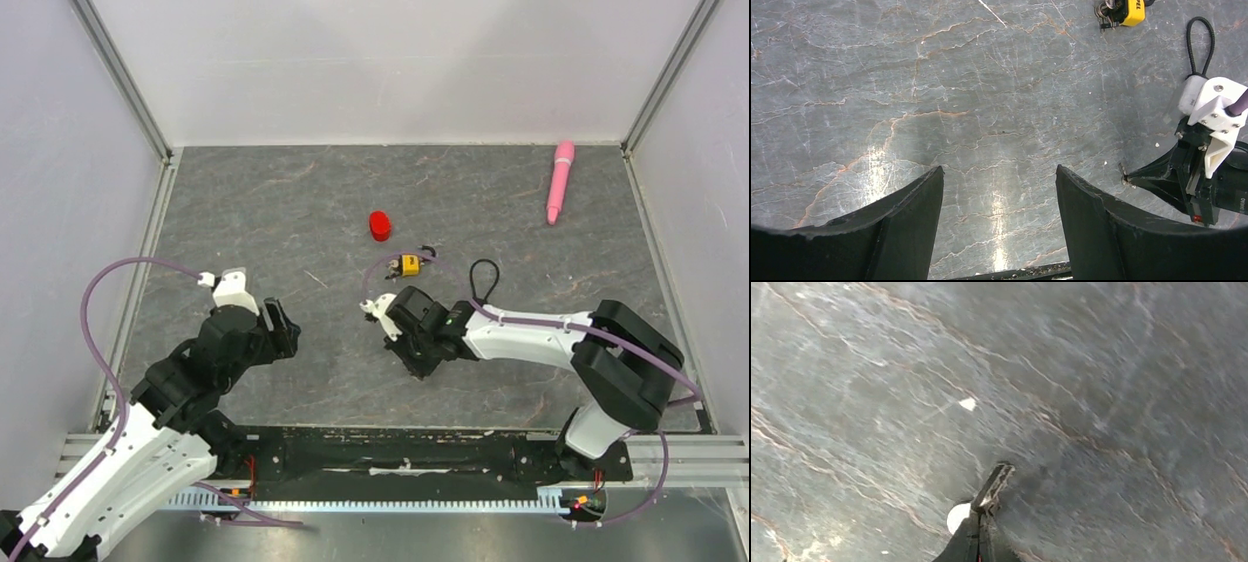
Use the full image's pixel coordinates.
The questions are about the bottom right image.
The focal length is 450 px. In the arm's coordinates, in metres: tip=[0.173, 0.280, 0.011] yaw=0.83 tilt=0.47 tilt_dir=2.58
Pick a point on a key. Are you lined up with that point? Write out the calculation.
Key: pixel (992, 488)
Where the gripper would land: (982, 516)
Gap right in the image ≈ 0.004 m
Gap up in the image ≈ 0.012 m
Image right, in the arm's axes = (cos(yaw), sin(yaw)) = (cos(0.83), sin(0.83)) = (0.675, 0.738)
Image up, in the arm's axes = (-sin(yaw), cos(yaw)) = (-0.738, 0.675)
Move = gap right * image right + gap up * image up = 0.004 * (0.675, 0.738) + 0.012 * (-0.738, 0.675) = (-0.006, 0.011) m
New position = tip + move = (0.173, 0.280) + (-0.006, 0.011) = (0.167, 0.291) m
Distance to move = sqrt((-0.006)^2 + 0.011^2) = 0.013 m
Lined up (within 0.02 m)? 0.013 < 0.02, so yes
